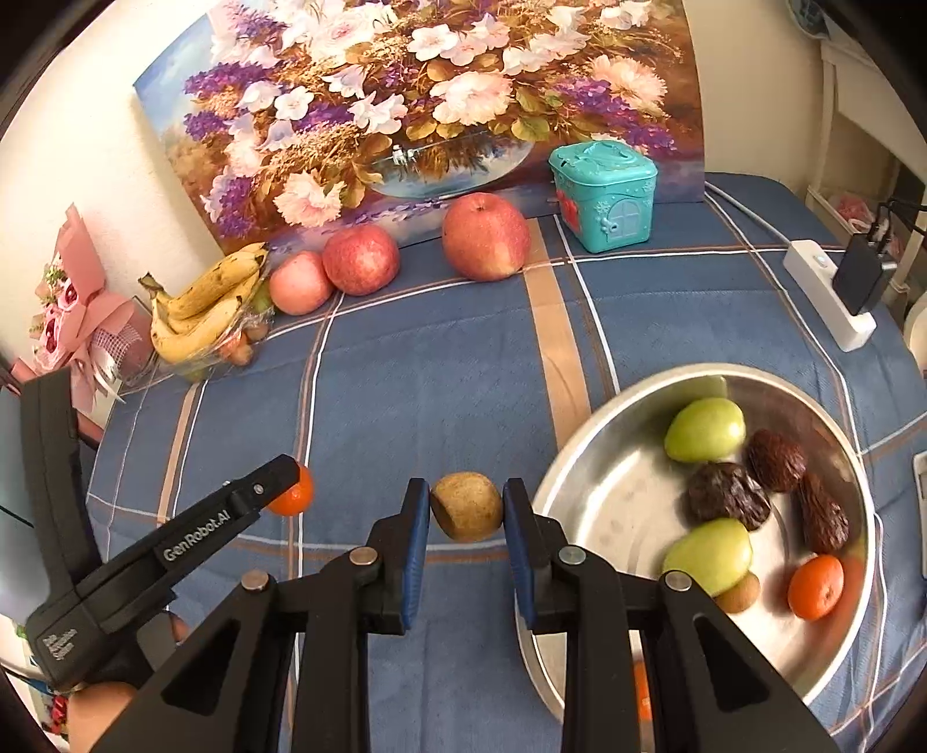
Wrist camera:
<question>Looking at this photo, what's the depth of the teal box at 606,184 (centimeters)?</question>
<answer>21.5 centimeters</answer>
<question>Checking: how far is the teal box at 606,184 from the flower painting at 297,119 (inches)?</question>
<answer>11.5 inches</answer>
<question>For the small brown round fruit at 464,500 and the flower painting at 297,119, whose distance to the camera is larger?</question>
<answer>The flower painting</answer>
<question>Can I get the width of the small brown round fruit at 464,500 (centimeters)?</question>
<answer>2.2 centimeters</answer>
